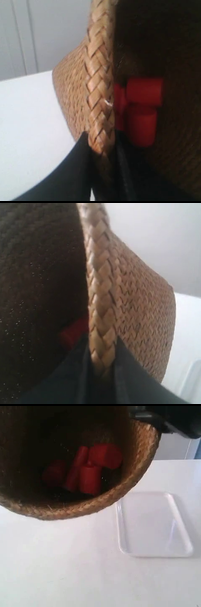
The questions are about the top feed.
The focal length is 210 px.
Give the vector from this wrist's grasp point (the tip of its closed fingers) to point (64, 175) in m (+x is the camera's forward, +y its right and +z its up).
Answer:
(-0.046, -0.014, 0.000)

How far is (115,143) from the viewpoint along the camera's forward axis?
0.331ft

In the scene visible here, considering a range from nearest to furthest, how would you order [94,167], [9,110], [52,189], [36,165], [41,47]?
[52,189]
[94,167]
[36,165]
[9,110]
[41,47]

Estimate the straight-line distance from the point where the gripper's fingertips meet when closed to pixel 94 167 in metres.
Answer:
0.025

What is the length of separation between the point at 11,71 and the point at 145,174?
69.5 cm

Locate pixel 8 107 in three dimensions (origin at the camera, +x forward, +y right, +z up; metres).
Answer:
(0.573, -0.253, -0.019)

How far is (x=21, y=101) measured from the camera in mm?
592

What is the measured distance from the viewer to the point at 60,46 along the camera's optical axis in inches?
28.96

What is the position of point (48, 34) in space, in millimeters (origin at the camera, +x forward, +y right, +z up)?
(679, -173, 221)

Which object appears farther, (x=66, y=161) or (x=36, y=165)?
(x=36, y=165)

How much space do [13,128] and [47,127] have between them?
83mm

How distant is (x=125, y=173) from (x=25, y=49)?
67.1 centimetres

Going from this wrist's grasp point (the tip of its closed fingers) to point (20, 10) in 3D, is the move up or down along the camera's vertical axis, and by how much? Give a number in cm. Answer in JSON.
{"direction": "up", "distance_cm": 28.3}

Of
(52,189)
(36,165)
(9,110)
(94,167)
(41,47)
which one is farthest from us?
(41,47)

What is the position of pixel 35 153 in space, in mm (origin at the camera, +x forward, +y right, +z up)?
(487, -152, -122)

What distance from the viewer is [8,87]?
62.7 centimetres

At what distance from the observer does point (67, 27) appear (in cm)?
70.1

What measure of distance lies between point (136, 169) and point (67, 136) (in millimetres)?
466

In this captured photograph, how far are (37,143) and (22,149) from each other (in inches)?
1.41

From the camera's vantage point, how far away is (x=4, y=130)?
1.706ft

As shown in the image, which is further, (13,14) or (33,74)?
(33,74)

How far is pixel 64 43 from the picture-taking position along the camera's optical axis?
0.737 m

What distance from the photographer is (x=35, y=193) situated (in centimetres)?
6.3

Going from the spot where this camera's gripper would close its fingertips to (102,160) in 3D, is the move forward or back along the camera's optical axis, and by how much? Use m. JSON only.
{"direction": "back", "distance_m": 0.027}

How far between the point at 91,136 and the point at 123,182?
0.094 ft

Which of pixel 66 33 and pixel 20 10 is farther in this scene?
pixel 66 33

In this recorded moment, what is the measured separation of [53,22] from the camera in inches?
26.02
